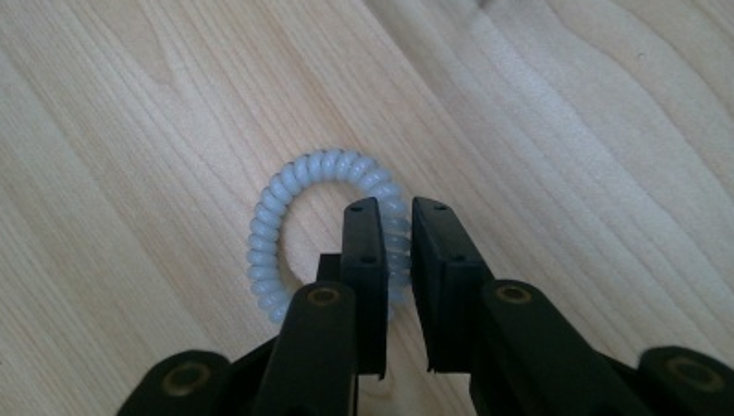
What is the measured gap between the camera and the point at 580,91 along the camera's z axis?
0.12 m

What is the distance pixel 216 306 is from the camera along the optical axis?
0.13 m

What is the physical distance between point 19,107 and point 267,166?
8.4 centimetres

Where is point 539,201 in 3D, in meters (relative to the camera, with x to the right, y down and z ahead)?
(0.051, -0.002, 0.120)

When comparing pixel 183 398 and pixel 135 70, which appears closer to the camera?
pixel 183 398

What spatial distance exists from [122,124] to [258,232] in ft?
0.19

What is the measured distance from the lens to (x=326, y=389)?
50 millimetres

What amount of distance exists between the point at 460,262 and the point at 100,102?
0.12 meters

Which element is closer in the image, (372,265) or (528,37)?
(372,265)

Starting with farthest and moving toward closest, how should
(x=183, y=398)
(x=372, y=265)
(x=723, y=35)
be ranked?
(x=723, y=35) → (x=372, y=265) → (x=183, y=398)

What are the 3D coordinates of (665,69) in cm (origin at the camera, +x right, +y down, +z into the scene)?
(8.7, -4.1, 11.7)

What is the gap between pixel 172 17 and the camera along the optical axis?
4.86 inches

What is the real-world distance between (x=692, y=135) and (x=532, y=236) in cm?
5.5

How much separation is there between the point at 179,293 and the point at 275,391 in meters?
0.09

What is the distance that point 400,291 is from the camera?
0.10 meters

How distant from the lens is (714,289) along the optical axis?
118 mm

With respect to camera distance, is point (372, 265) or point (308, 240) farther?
point (308, 240)

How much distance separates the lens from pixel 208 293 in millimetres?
126

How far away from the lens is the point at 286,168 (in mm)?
119

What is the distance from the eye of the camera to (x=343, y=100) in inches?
4.79

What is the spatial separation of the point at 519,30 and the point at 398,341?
0.10 metres

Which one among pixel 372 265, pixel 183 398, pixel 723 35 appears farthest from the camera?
pixel 723 35

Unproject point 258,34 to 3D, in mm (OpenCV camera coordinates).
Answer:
(-34, -54, 122)
